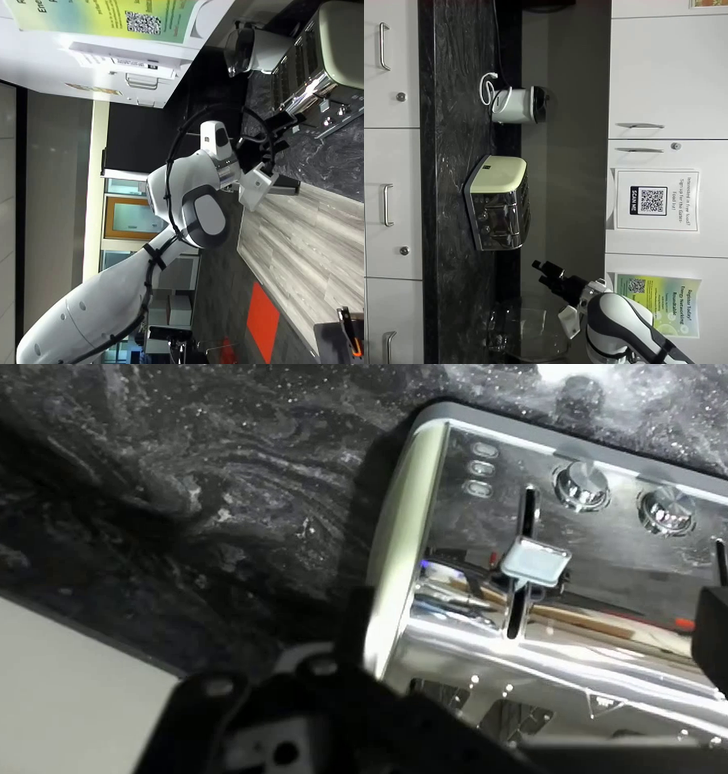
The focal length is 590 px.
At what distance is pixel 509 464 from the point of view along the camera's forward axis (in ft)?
1.158

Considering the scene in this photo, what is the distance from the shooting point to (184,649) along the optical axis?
0.556 m

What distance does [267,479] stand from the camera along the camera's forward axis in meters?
0.472

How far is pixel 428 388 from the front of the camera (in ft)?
1.239

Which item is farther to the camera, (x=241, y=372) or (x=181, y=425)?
(x=181, y=425)

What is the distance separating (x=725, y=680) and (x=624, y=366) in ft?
0.851

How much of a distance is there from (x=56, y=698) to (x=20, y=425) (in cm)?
21.7

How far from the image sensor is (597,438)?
38.1cm

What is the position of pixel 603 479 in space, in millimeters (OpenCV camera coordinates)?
(146, -55, 345)

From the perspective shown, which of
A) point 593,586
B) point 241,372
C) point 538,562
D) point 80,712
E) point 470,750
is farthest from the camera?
point 80,712

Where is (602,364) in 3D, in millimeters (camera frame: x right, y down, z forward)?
(144, -124, 340)

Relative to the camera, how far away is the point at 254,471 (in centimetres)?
46.9

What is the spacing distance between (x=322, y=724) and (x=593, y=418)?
12.94 inches

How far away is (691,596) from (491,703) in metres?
0.132

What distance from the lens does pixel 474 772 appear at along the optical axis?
0.081 meters

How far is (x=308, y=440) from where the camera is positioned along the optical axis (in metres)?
0.432

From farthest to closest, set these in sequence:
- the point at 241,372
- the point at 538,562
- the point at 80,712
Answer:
the point at 80,712 → the point at 241,372 → the point at 538,562

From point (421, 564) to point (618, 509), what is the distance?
13.8 centimetres

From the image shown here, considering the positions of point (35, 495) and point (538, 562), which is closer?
point (538, 562)

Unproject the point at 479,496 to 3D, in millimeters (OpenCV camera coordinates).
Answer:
(67, -42, 338)

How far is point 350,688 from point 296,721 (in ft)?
0.042

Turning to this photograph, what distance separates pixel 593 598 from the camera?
32.2cm

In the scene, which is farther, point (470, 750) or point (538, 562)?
point (538, 562)
